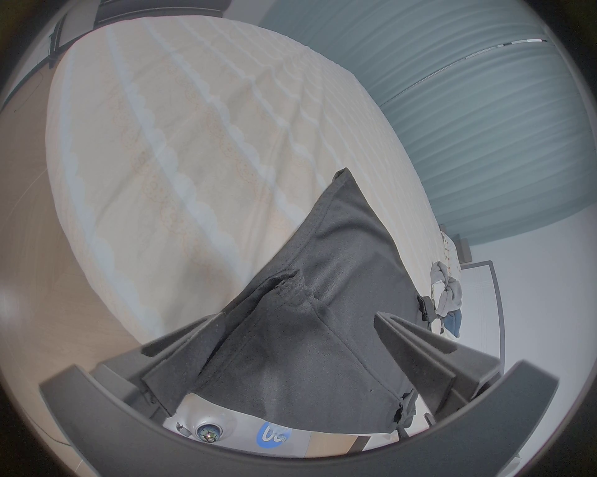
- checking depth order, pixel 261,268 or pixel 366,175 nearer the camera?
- Pixel 261,268.
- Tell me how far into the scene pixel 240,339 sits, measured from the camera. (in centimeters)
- About 10.2cm.
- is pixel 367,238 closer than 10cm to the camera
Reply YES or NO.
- NO.
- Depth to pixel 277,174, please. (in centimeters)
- About 16.5cm.
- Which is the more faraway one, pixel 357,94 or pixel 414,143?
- Pixel 414,143.
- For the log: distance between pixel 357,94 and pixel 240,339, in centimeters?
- About 92.1cm.
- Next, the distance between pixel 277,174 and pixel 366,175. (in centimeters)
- About 23.1cm.
